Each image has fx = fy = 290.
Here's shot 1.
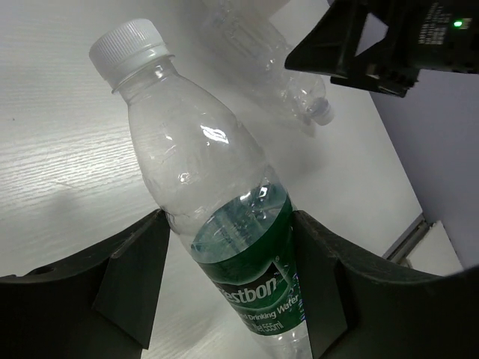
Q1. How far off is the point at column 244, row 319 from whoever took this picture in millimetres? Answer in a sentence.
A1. Relative to the camera, the point at column 244, row 319 sits at a depth of 160 mm.

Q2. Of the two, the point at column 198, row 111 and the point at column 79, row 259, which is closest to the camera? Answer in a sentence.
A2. Measured from the camera, the closer of the point at column 198, row 111 and the point at column 79, row 259 is the point at column 79, row 259.

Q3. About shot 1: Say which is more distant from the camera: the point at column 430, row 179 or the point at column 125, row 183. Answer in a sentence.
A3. Checking the point at column 430, row 179 against the point at column 125, row 183, the farther from the camera turns out to be the point at column 430, row 179.

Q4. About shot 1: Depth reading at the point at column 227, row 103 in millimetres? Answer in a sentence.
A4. The camera is separated from the point at column 227, row 103 by 343 mm.

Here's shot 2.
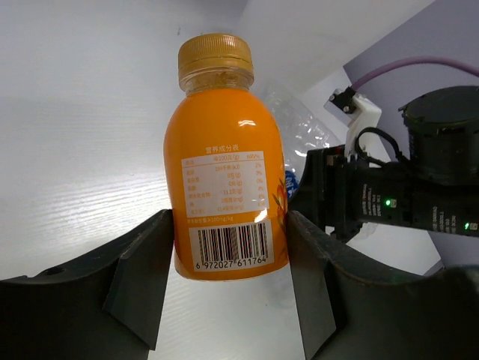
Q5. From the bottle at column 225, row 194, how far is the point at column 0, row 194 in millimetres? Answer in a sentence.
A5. The vector from the bottle at column 225, row 194 to the point at column 0, row 194 has a length of 233 mm.

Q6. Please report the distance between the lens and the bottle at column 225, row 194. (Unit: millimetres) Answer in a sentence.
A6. From where the picture was taken, the bottle at column 225, row 194 is about 126 mm away.

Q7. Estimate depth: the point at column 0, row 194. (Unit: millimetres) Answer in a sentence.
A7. The depth of the point at column 0, row 194 is 247 mm.

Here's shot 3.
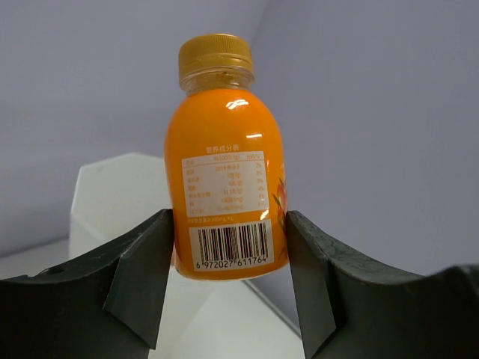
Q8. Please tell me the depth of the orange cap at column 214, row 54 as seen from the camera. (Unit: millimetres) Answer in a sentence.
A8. The z-distance from the camera to the orange cap at column 214, row 54 is 139 mm.

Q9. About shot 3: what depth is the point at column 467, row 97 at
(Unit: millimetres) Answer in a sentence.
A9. The range from the camera to the point at column 467, row 97 is 434 mm.

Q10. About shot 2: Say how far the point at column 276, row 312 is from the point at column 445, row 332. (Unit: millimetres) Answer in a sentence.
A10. Measured in 3D, the distance from the point at column 276, row 312 to the point at column 445, row 332 is 59 mm.

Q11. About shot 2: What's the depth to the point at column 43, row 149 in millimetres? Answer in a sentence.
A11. The distance from the camera to the point at column 43, row 149 is 279 mm.

